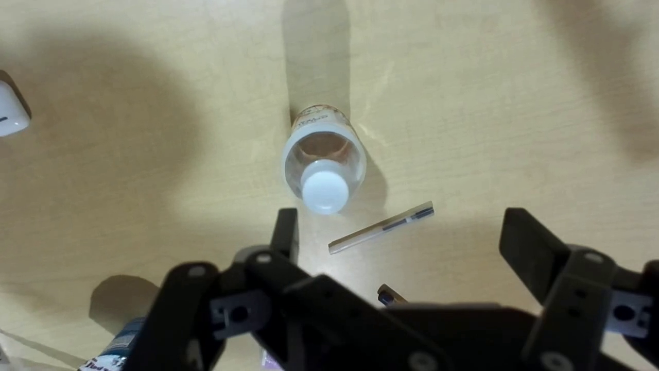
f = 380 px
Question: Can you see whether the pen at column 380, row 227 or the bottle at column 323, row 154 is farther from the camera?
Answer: The pen

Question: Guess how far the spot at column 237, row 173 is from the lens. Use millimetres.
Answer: Around 445 millimetres

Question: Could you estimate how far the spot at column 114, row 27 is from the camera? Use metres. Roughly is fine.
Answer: Around 0.39 metres

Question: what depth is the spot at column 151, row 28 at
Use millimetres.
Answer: Around 391 millimetres

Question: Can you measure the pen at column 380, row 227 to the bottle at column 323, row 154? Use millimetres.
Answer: Around 230 millimetres

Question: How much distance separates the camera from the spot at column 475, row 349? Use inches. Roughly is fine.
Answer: Around 3 inches

